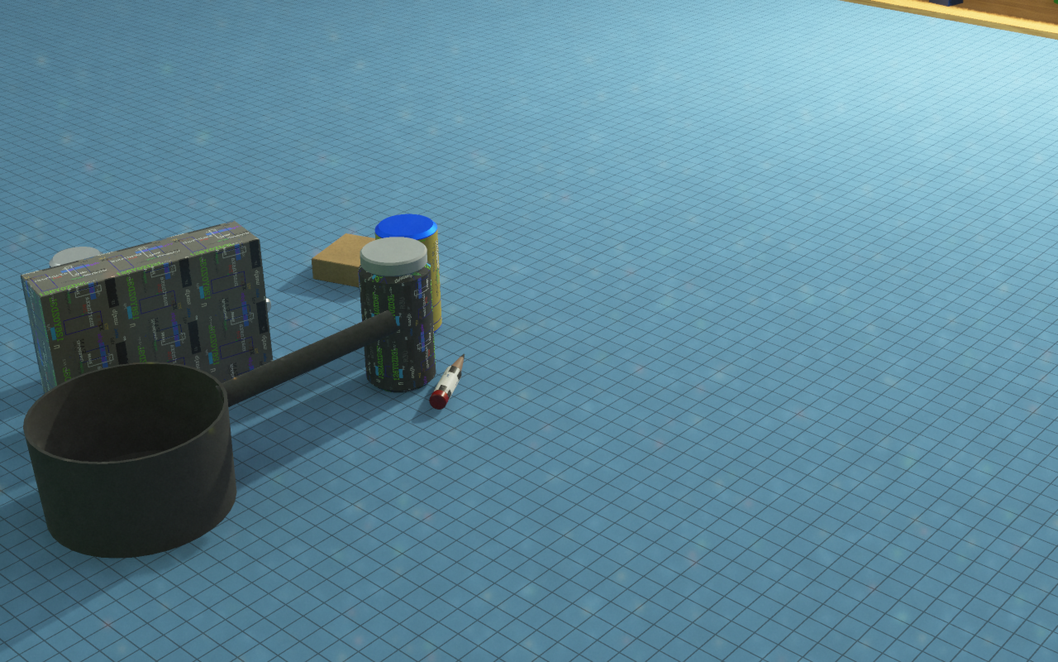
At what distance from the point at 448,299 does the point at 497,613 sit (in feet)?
1.851

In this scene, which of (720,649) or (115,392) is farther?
(115,392)

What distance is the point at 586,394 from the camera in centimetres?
140.2

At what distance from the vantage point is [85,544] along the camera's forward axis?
116.9 cm

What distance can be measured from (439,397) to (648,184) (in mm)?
645

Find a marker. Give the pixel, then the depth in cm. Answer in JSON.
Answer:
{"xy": [446, 385], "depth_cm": 138.8}

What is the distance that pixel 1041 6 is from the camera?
2650 mm

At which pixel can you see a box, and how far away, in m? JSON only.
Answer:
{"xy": [154, 307], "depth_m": 1.325}

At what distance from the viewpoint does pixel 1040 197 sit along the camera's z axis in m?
1.843

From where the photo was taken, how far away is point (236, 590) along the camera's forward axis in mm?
1130

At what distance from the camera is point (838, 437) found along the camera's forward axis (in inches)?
52.11

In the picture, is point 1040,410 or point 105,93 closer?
point 1040,410

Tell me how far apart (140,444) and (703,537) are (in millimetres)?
529

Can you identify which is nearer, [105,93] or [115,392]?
[115,392]

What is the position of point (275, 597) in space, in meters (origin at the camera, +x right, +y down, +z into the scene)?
(-0.203, 0.213, 1.122)

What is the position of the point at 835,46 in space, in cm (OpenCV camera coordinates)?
(54.0, -50.1, 247.1)

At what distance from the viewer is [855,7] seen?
8.885 ft

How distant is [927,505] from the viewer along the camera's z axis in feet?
4.013

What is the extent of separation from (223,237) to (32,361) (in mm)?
281
